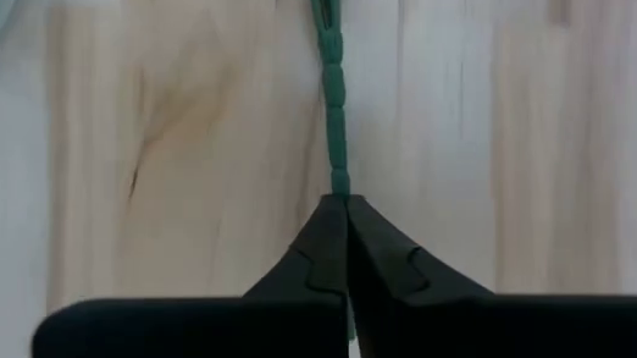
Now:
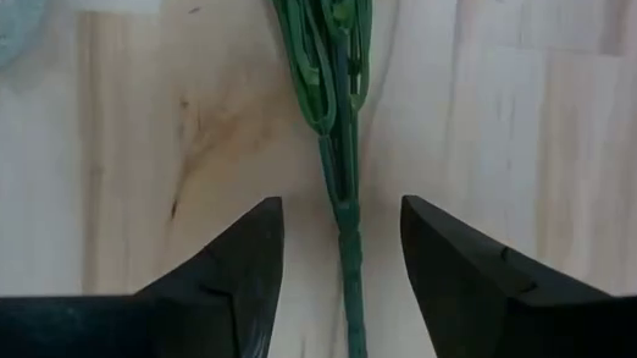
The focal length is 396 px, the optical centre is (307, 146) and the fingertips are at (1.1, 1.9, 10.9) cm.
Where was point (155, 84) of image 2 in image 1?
[117, 65]
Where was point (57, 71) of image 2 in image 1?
[29, 56]
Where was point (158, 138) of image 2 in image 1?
[119, 115]
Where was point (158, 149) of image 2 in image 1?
[119, 125]
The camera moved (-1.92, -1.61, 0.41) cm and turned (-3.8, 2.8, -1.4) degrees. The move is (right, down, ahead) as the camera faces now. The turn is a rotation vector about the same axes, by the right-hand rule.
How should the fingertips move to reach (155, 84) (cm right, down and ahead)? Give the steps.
Same point in image 1: (117, 65)
Lens distortion: small
Without the rotation = (117, 65) rotated by (3.8, -2.8, 1.4) degrees = (92, 30)
Disparity in x = 92 - 155 = -63 px
Pixels from centre = 92 - 307 = -215 px
Depth = (focal length * move right - pixels from centre * move ahead) / disparity = (396 * (-1.92) - (-215) * 0.41) / (-63) = (-760.32 - (-88.15)) / (-63) = -672.17 / (-63) = 10.7 cm
Right of the camera = (x - centre x) * depth / focal length = (155 - 307) * 10.7 / 396 = -4.1 cm
Down from the camera = (y - centre y) * depth / focal length = (84 - 146) * 10.7 / 396 = -1.7 cm
From the fingertips = (right, down, depth) - fingertips = (-4.1, -1.7, 10.7) - (1.1, 1.9, 10.9) = (-5.2, -3.6, -0.2) cm
Between the fingers? no
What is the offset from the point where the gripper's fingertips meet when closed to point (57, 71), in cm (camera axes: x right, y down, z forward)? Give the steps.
Same point in image 1: (29, 56)
Lens distortion: small
Without the rotation = (29, 56) rotated by (3.8, -2.8, 1.4) degrees = (-4, 17)
Disparity in x = -4 - 57 = -61 px
Pixels from centre = -4 - 307 = -311 px
Depth = (focal length * move right - pixels from centre * move ahead) / disparity = (396 * (-1.92) - (-311) * 0.41) / (-61) = (-760.32 - (-127.51)) / (-61) = -632.81 / (-61) = 10.4 cm
Right of the camera = (x - centre x) * depth / focal length = (57 - 307) * 10.4 / 396 = -6.6 cm
Down from the camera = (y - centre y) * depth / focal length = (71 - 146) * 10.4 / 396 = -2.0 cm
From the fingertips = (right, down, depth) - fingertips = (-6.6, -2.0, 10.4) - (1.1, 1.9, 10.9) = (-7.7, -3.9, -0.5) cm
Between the fingers? no
